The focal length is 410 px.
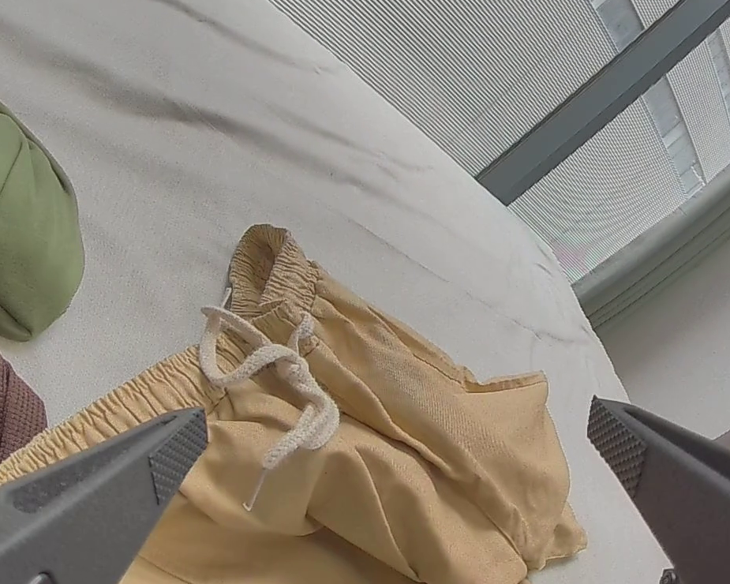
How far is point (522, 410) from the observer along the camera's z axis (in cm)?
43.5

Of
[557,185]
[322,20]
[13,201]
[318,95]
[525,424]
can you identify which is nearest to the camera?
[13,201]

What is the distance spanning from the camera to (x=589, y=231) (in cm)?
161.3

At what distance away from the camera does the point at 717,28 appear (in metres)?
0.938

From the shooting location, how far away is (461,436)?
0.762ft

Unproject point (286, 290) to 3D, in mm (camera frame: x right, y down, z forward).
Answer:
(-46, 0, 240)

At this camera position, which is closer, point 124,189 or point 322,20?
point 124,189

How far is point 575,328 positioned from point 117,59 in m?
1.180

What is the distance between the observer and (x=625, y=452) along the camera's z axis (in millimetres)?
78

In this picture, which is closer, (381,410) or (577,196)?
(381,410)

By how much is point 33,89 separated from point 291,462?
0.306 metres

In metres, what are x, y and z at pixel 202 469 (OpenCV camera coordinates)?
(-0.068, 0.077, 0.165)

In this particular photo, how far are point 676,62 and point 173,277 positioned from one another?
1580 millimetres

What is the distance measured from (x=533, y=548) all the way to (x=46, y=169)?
39.8 centimetres

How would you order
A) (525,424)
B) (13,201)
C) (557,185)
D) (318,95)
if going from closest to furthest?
1. (13,201)
2. (525,424)
3. (318,95)
4. (557,185)

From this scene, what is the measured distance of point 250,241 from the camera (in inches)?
12.26

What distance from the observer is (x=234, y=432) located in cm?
17.0

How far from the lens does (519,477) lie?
0.262 meters

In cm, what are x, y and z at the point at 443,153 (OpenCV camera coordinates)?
(23.3, -40.9, 115.1)

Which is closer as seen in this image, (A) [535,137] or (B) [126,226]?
(B) [126,226]

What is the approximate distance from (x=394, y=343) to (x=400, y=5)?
1.084m

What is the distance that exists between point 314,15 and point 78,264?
1.046 meters

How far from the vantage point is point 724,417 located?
143.1 cm
